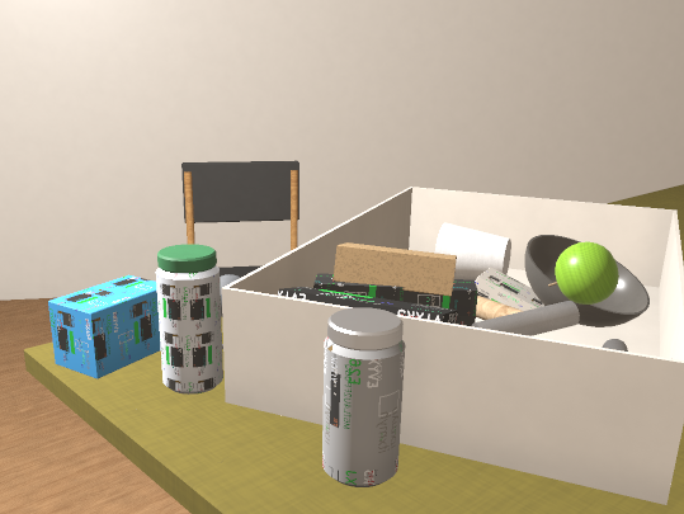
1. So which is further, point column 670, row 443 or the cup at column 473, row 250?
the cup at column 473, row 250
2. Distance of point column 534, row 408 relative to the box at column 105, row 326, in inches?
~17.3 inches
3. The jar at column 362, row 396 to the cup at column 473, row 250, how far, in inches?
~21.4 inches
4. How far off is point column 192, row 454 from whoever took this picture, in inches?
~23.9 inches
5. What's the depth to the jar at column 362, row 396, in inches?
~21.2 inches
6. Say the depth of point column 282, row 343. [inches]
~25.9 inches
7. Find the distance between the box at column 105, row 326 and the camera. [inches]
~29.2 inches
